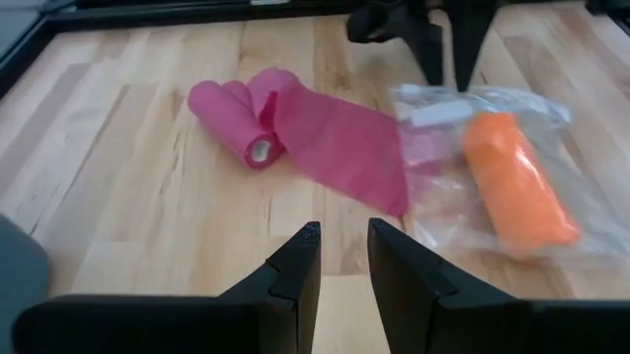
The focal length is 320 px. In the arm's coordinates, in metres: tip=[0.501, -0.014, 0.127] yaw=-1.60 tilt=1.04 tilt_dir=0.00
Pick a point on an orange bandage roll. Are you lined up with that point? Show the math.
Orange bandage roll: pixel (535, 225)
Going straight down, the gripper lands at: (345, 330)
Offset right in the image ≈ 0.123 m
Offset up in the image ≈ 0.050 m
Image right, in the arm's axes = (cos(yaw), sin(yaw)) = (cos(-1.60), sin(-1.60)) = (-0.029, -1.000)
Image up, in the arm's axes = (-sin(yaw), cos(yaw)) = (1.000, -0.029)
Move = offset right * image right + offset up * image up = 0.123 * (-0.029, -1.000) + 0.050 * (1.000, -0.029) = (0.046, -0.124) m
New position = tip + move = (0.501, -0.014) + (0.046, -0.124) = (0.547, -0.138) m
Length of the move = sqrt(0.046^2 + (-0.124)^2) = 0.132 m
Lined up (within 0.02 m)? 0.132 >= 0.02, so no
